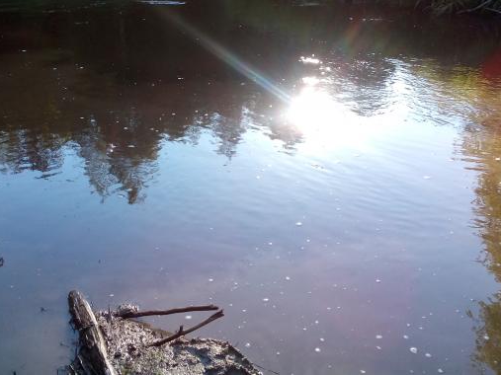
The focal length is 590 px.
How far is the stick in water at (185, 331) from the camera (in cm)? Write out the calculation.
Endpoints: (148, 347), (223, 311)
Real size ≈ 41.1 cm
Apparent size = √((223 - 148)² + (347 - 311)²) = 83 px
Depth = focal length · real size / apparent size = 590 · 41.1 / 83 = 292.2 cm
